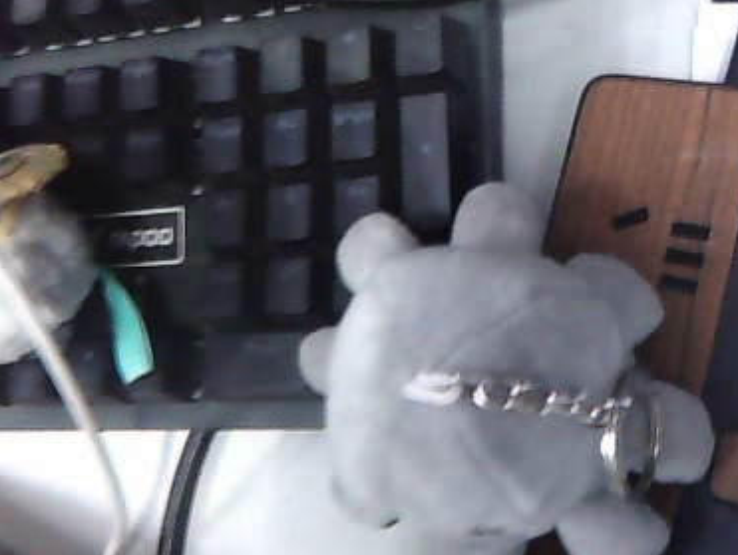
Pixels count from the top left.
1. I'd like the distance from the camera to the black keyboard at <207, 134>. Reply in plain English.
That's 245 mm.
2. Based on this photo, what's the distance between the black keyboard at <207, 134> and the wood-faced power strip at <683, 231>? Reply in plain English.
They're about 126 mm apart.
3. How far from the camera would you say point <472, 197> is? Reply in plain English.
Close to 195 mm.
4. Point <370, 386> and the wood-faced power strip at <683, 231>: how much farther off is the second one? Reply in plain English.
About 37 mm.
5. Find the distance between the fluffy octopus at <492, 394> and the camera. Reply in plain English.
Somewhere near 149 mm.
